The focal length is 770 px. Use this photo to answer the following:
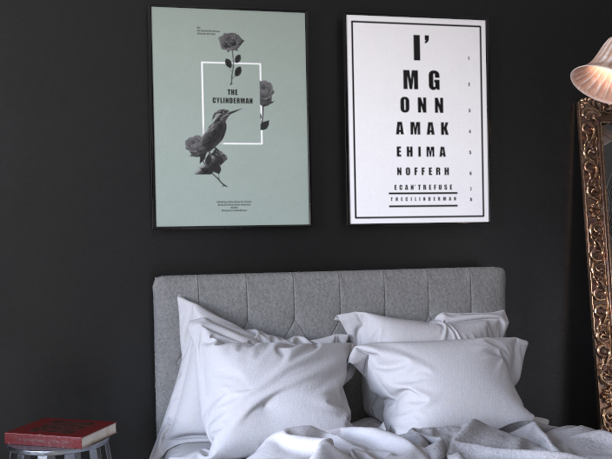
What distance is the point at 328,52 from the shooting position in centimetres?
395

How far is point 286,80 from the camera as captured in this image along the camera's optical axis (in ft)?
12.6

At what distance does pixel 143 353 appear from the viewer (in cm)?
367

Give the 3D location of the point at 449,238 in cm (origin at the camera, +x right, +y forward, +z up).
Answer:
(75, 409, -5)

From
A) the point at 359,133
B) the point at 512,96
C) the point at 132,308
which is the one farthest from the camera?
the point at 512,96

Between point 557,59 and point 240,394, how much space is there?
2.57 meters

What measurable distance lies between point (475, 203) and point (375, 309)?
809mm

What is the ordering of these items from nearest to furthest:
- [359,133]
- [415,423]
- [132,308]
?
[415,423], [132,308], [359,133]

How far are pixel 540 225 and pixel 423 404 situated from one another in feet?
4.90

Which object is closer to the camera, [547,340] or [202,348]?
[202,348]

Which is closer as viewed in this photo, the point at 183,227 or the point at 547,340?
the point at 183,227

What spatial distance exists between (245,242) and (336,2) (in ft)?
4.30

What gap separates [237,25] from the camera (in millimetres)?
3782

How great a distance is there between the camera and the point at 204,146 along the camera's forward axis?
3723 millimetres

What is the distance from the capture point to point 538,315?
4.21 m

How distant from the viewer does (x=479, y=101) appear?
4.10 meters

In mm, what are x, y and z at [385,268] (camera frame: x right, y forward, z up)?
(408, 3997, -200)

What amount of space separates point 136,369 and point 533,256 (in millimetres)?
2172

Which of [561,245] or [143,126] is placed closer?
[143,126]

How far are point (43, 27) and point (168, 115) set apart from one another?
0.71m

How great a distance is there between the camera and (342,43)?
3.97 m

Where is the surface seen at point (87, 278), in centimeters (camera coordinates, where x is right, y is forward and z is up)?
(-104, 361, -23)

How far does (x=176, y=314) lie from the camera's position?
3550mm
